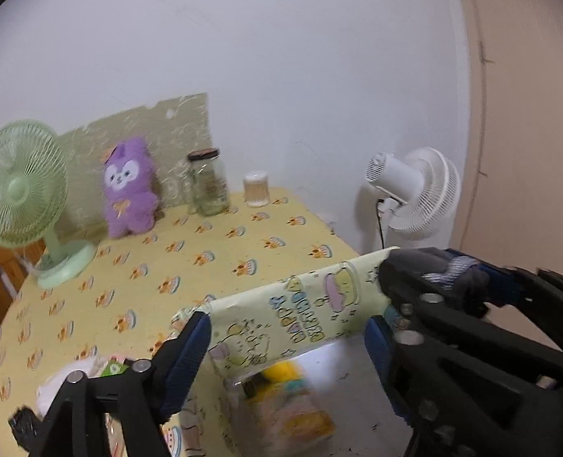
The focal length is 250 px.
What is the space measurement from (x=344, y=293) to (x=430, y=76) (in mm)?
959

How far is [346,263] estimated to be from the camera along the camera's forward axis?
193mm

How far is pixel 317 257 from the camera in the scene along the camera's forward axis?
14.83 inches

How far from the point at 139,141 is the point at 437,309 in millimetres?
626

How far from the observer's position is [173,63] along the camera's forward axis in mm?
473

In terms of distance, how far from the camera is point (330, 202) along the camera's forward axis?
0.79 metres

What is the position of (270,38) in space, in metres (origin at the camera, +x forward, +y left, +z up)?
(0.519, 0.030, 0.498)

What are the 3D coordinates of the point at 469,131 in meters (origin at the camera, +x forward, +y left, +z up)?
(0.817, -0.808, 0.444)

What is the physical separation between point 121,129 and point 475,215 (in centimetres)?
133.9

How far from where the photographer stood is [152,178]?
20.68 inches

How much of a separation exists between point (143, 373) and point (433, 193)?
2.294 ft

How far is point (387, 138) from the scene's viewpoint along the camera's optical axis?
760mm

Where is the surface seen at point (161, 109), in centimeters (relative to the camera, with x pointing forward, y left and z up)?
(51.4, 28.9, 29.5)

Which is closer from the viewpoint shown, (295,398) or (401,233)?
(295,398)

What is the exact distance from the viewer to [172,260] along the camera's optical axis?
398 mm

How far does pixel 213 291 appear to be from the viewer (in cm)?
32.1

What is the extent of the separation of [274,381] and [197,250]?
0.29 metres

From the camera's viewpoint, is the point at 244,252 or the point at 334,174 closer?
the point at 244,252

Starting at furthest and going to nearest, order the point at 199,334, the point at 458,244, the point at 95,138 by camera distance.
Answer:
the point at 458,244 > the point at 95,138 > the point at 199,334

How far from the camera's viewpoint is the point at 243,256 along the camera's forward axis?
15.41 inches

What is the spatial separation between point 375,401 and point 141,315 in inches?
11.53

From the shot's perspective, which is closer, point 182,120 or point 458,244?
point 182,120

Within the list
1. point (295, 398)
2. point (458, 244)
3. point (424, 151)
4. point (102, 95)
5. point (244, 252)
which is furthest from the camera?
point (458, 244)
